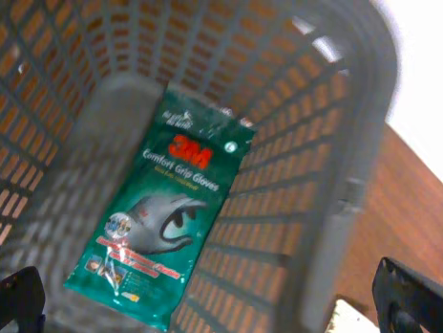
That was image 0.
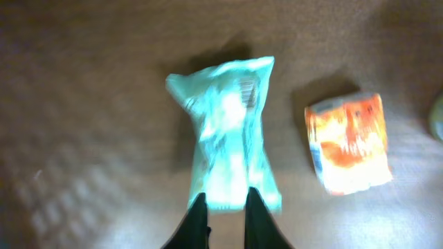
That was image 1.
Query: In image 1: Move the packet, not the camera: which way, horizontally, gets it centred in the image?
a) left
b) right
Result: a
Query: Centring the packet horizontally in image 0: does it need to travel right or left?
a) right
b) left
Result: a
